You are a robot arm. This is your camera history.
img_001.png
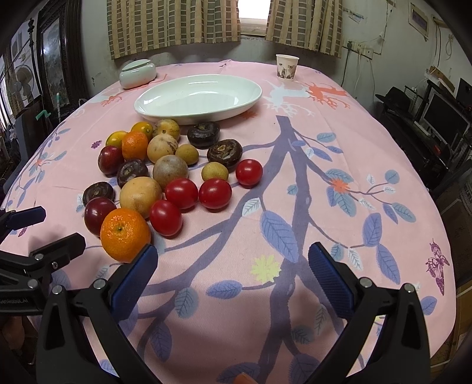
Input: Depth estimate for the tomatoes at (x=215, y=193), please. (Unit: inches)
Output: 6.4 in
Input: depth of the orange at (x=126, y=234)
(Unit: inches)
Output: 4.7 in
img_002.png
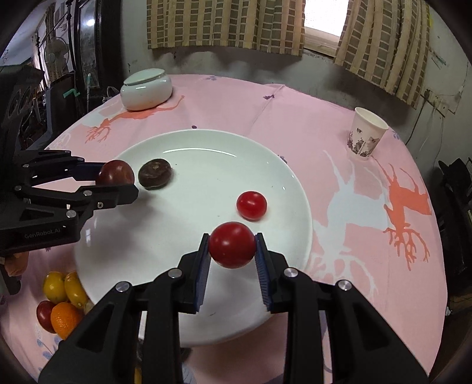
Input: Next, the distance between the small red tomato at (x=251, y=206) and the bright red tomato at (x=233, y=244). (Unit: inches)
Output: 3.2 in
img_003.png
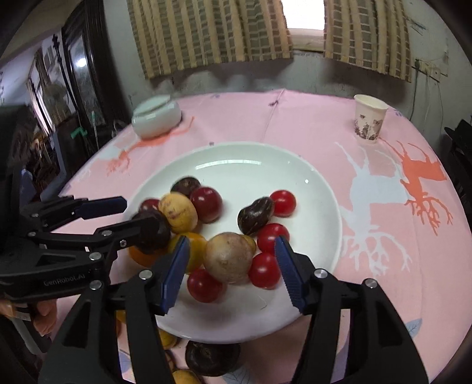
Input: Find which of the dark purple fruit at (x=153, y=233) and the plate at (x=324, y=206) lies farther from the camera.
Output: the plate
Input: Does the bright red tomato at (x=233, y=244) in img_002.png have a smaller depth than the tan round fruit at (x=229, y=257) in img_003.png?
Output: yes
